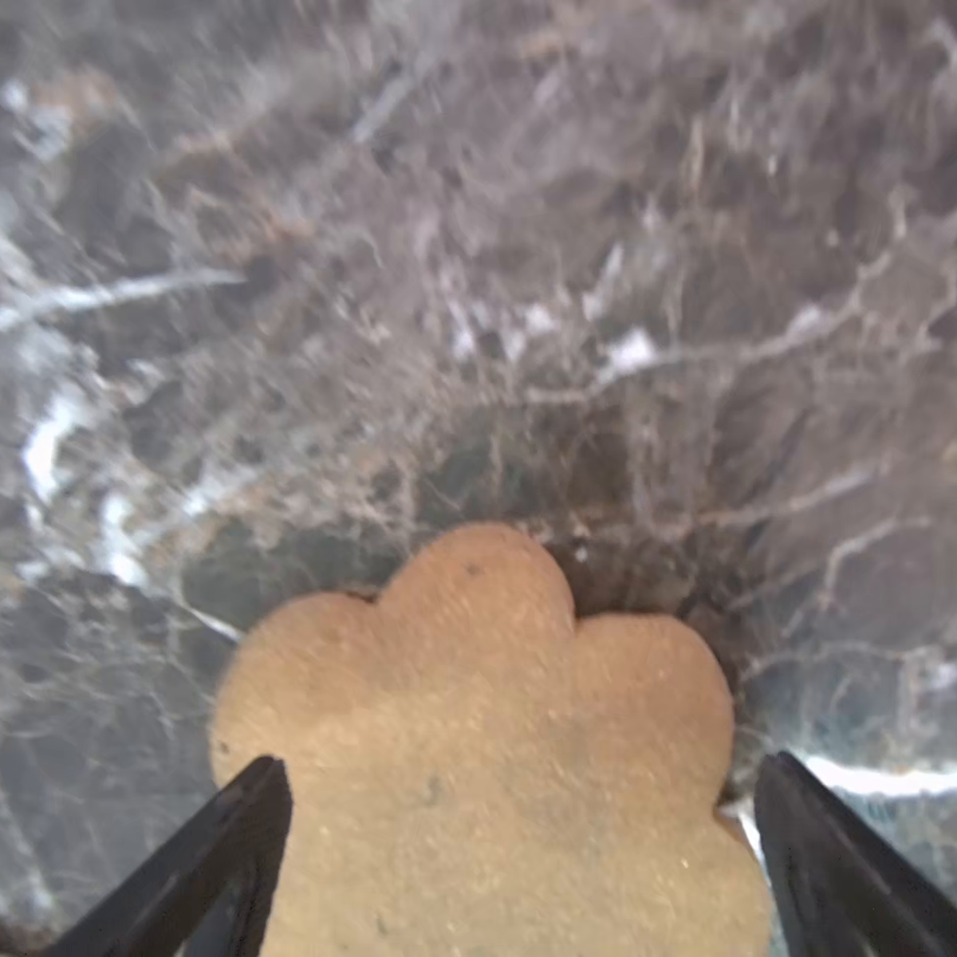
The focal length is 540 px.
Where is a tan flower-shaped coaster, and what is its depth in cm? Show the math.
Pixel: (499, 742)
Endpoints: (213, 741), (730, 741)
Span in pixels = 730 - 213 = 517 px
Actual span ~ 10.5 cm
Depth = focal length * actual span / span in pixels = 540 * 10.5 / 517 = 11.0 cm
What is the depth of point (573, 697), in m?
0.104
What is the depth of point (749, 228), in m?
0.099
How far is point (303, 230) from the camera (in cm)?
10.9
